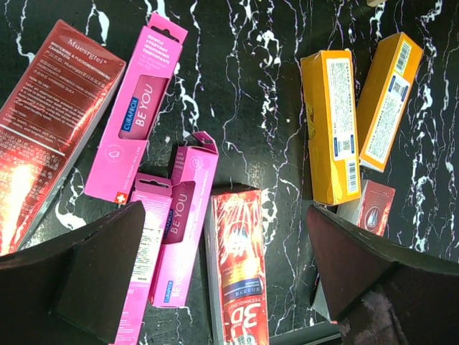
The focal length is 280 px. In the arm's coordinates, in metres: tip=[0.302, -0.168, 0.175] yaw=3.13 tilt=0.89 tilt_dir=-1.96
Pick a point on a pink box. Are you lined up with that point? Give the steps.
Pink box: at (195, 165)
Spot straight below the gripper: (168, 186)
Gap right in the picture: about 0.023 m
Gap up in the picture: about 0.021 m
Picture right, in the arm's axes = (cos(yaw), sin(yaw)) = (cos(3.13), sin(3.13)) = (-1.000, 0.012)
Picture up, in the arm's axes = (-sin(yaw), cos(yaw)) = (-0.012, -1.000)
Move = gap right * picture right + gap up * picture up = 0.023 * (-1.000, 0.012) + 0.021 * (-0.012, -1.000) = (-0.023, -0.021) m
New position = tip + move = (0.302, -0.168) + (-0.023, -0.021) = (0.279, -0.189) m
Length of the move = sqrt((-0.023)^2 + (-0.021)^2) = 0.031 m
Lined up (within 0.02 m)? 0.031 >= 0.02, so no
